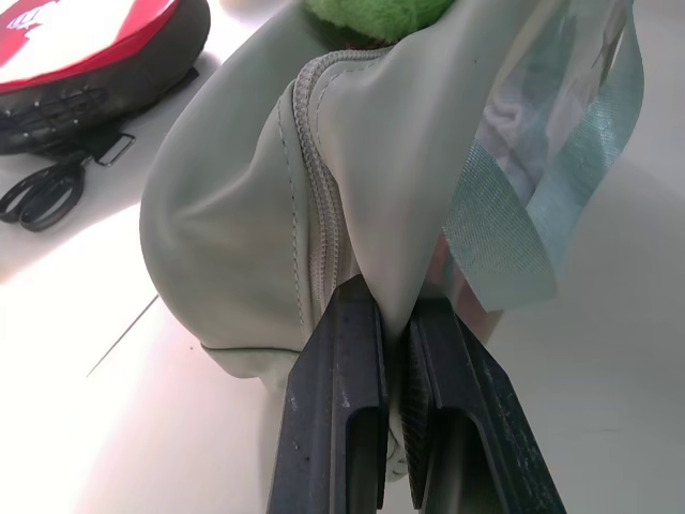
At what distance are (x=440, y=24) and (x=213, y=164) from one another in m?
0.07

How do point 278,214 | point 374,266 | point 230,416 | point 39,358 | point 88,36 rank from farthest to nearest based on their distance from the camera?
point 88,36, point 39,358, point 230,416, point 278,214, point 374,266

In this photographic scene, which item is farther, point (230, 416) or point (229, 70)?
point (230, 416)

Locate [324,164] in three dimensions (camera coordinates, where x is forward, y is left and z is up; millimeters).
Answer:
(94, 4, 21)

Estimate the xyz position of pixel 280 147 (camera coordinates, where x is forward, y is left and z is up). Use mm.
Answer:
(98, 14, 26)

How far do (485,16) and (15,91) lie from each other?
13.22 inches

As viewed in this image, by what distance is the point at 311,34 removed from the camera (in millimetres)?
127

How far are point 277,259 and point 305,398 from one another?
5.5cm

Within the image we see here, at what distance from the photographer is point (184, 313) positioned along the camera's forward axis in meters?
0.13

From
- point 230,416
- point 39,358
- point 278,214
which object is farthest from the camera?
point 39,358

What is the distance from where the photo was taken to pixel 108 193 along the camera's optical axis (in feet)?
1.04

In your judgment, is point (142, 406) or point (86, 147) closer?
point (142, 406)

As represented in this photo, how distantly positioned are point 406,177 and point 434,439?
0.04m

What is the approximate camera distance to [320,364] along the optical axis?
6.6 centimetres

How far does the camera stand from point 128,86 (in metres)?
0.32

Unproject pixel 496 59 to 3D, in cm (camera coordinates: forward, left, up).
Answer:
(7.5, -2.7, 3.6)

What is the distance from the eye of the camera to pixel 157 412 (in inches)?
8.53

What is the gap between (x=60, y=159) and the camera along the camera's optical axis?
0.33m

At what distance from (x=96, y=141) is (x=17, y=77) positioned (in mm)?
63

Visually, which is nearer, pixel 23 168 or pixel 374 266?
pixel 374 266

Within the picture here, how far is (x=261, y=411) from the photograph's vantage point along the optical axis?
20.7 cm

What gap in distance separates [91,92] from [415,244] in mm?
330

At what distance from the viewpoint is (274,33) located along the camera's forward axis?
12.8cm
